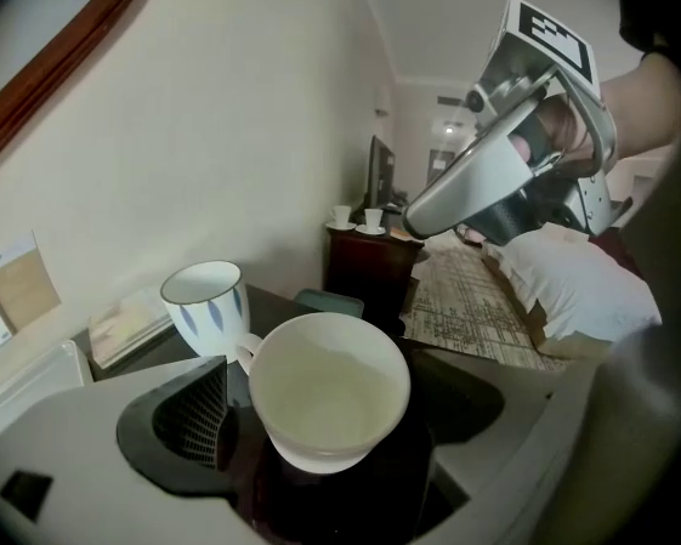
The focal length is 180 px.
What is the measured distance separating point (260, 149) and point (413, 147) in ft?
10.51

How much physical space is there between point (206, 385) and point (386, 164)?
4.561 ft

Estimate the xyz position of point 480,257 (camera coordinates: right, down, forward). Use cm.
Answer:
(233.2, -21.9, 270.3)

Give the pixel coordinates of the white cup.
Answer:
(325, 376)

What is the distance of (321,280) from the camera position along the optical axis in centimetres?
102.8

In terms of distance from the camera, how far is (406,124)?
96.92 inches

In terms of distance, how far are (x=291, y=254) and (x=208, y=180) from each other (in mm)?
416

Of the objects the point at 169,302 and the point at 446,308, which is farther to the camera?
the point at 446,308

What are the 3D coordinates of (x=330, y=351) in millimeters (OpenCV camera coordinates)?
(-5, 48, 106)

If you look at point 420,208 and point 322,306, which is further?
point 322,306

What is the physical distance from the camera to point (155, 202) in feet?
0.72

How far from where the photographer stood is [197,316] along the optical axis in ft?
0.38

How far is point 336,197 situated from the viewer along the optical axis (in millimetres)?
985

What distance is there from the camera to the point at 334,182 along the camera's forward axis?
0.91 m

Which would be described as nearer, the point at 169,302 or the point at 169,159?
the point at 169,302

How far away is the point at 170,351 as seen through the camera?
0.15 meters

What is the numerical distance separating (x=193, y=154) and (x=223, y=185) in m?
0.10

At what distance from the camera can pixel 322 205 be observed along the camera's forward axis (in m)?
0.85
